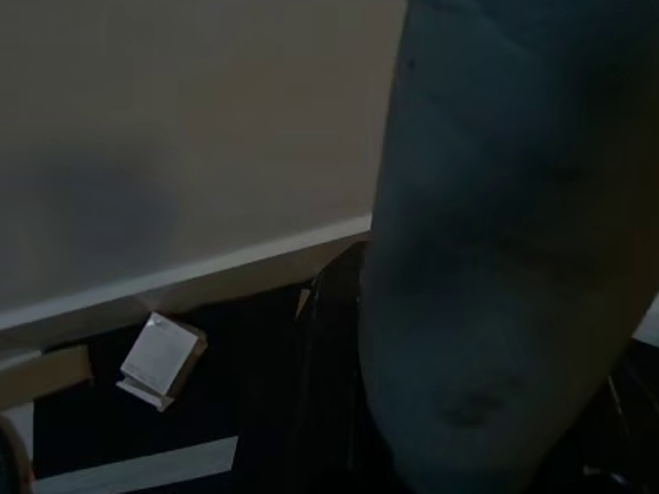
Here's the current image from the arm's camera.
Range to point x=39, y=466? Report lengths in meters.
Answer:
0.704 m
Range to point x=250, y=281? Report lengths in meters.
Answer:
0.700 m
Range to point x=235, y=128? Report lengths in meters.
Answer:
0.462 m
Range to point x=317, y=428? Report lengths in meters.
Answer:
0.065 m
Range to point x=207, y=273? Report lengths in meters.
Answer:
0.675 m
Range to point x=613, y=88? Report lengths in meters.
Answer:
0.047 m
